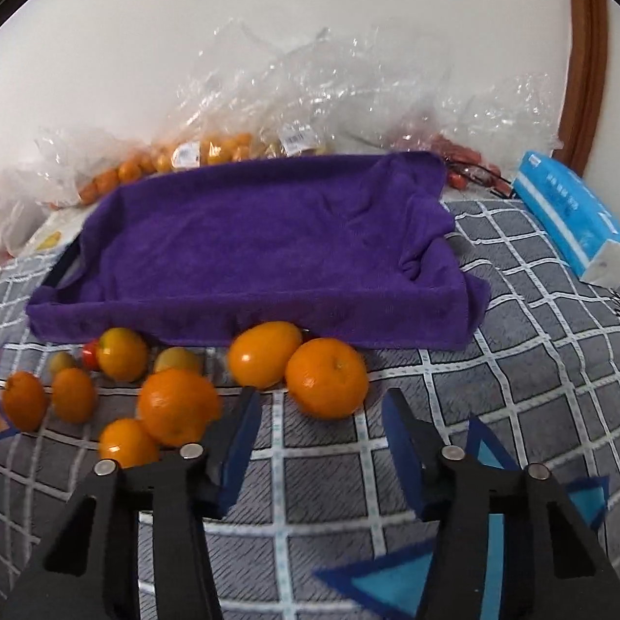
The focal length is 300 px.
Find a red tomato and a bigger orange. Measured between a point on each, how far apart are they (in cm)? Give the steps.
Red tomato: pixel (91, 350), depth ≈ 15.3 cm
Bigger orange: pixel (327, 378), depth ≈ 13.4 cm
Offset in the image plane ≈ 15.2 cm
Depth offset = 15.3 - 13.4 = 1.9 cm
Total distance = √(offset in the image plane² + depth offset²) = √(15.2² + 1.9²) = 15.3 cm
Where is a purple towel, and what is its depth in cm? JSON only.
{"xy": [335, 246], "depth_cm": 22.7}
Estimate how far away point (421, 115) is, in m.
0.271
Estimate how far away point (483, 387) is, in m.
0.149
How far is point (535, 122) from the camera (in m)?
0.272
